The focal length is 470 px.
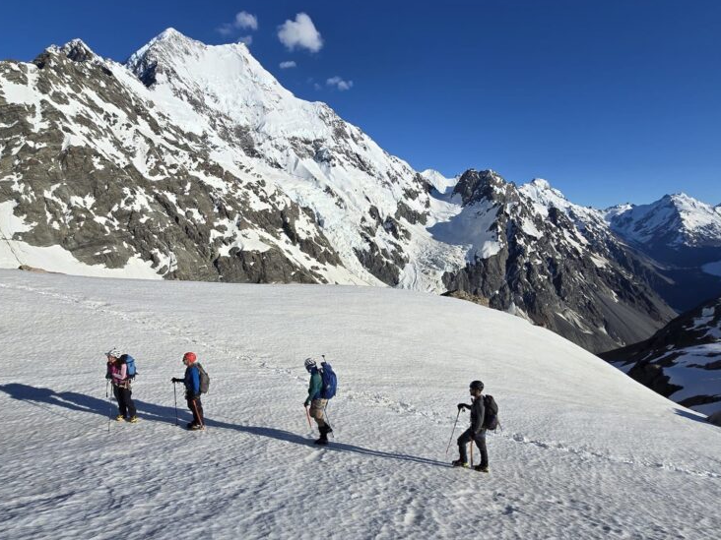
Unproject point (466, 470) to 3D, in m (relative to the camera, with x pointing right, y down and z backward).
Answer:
(2.50, 4.77, -10.77)

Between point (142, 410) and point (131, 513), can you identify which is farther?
point (142, 410)

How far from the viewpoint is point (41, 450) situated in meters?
9.85

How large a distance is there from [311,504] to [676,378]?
7595 centimetres

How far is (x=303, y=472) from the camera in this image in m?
9.53

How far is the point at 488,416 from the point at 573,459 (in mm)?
3946

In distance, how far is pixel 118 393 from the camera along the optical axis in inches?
472

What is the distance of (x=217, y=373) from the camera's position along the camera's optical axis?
1763 cm

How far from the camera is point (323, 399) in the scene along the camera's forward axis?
1138 cm

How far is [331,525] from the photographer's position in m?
7.31

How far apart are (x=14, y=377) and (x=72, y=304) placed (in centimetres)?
1047

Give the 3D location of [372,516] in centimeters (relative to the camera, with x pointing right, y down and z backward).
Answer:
(21, 424, -776)

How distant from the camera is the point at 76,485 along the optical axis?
26.9 ft

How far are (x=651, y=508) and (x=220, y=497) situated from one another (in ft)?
28.8

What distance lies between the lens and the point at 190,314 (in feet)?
85.6

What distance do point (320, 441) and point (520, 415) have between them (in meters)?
8.90

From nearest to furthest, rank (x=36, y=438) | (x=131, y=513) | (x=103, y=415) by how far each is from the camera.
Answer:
(x=131, y=513) → (x=36, y=438) → (x=103, y=415)

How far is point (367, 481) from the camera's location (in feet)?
30.7

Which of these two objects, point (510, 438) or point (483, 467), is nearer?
point (483, 467)

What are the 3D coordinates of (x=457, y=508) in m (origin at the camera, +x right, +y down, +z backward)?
(1.82, 4.48, -8.49)

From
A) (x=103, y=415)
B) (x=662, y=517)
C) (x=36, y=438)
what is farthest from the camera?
(x=103, y=415)

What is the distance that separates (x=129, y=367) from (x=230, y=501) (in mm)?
5469
